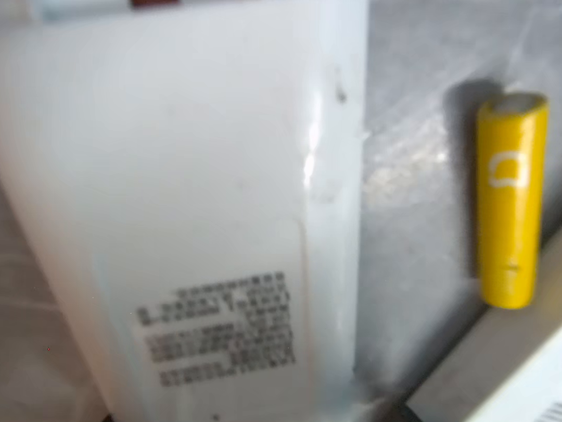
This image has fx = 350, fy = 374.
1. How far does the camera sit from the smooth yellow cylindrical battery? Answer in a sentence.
Its depth is about 5.8 centimeters.
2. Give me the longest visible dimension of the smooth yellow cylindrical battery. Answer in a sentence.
It measures roughly 4.4 centimeters.
